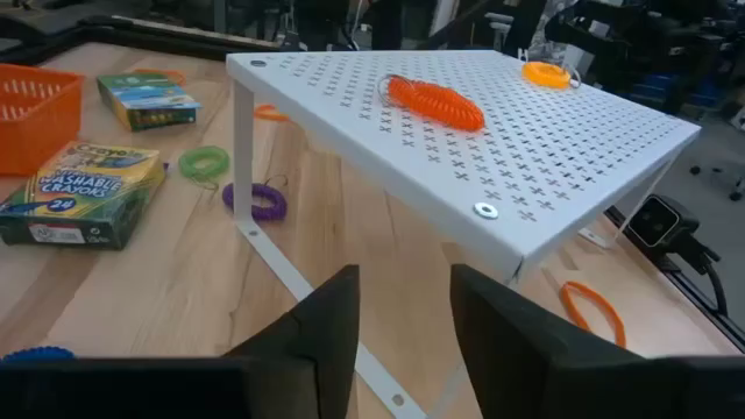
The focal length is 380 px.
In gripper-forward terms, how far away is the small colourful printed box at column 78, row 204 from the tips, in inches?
Along where the gripper points, the separation between its tips and the small colourful printed box at column 78, row 204 is 5.8 in.
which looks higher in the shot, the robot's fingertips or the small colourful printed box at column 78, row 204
In the shot, the small colourful printed box at column 78, row 204 appears higher than the robot's fingertips.
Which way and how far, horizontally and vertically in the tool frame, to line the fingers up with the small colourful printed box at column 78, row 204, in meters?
The sideways and vertical offset from the gripper's axis to the small colourful printed box at column 78, row 204 is 0.217 m left and 0.027 m down.
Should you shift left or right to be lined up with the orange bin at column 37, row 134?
The side of the gripper that the orange bin at column 37, row 134 is on is the left.
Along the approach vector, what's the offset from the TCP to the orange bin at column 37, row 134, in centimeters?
Only counting the approach direction, the orange bin at column 37, row 134 is forward of the fingertip plane by 21.3 cm.
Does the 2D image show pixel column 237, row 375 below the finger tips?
Yes.
